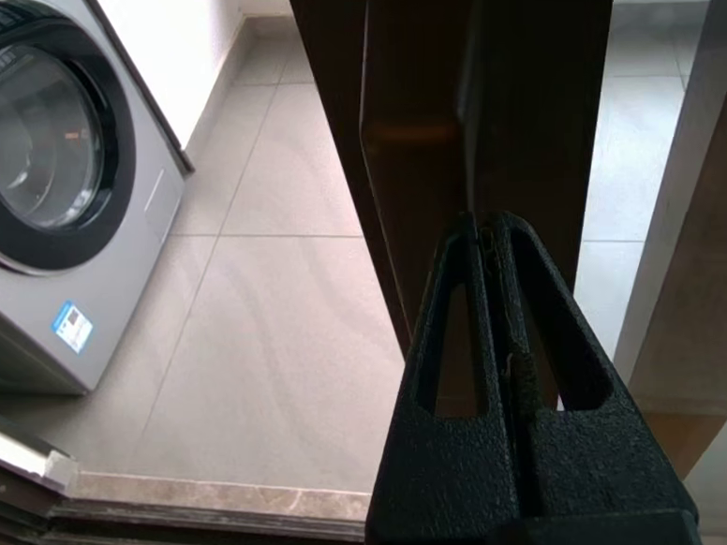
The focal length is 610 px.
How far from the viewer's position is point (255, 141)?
1.664m

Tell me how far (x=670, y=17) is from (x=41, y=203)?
1551 millimetres

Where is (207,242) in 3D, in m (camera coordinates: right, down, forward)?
(-0.375, -0.075, 1.517)

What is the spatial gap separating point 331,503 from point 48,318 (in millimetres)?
620

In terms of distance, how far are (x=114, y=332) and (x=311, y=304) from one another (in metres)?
0.419

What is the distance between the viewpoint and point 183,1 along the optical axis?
1585mm

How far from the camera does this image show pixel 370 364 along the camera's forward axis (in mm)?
1246

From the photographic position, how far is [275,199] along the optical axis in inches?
60.67

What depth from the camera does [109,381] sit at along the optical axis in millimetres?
1370

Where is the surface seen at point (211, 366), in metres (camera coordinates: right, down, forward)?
(-0.320, 0.201, 1.337)

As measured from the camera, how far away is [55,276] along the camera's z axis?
3.860 ft

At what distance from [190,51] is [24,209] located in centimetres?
72.0

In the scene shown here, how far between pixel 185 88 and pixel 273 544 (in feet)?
3.708

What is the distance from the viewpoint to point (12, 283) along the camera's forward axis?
1.091 m

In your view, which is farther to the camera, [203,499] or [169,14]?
[169,14]

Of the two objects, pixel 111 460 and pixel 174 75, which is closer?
pixel 111 460

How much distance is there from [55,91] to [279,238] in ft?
1.780

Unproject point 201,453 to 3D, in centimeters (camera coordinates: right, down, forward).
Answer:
(-31.3, 35.7, 123.7)

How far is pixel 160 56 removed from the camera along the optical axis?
1507 millimetres

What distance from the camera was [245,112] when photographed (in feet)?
5.686

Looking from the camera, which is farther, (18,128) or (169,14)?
(169,14)
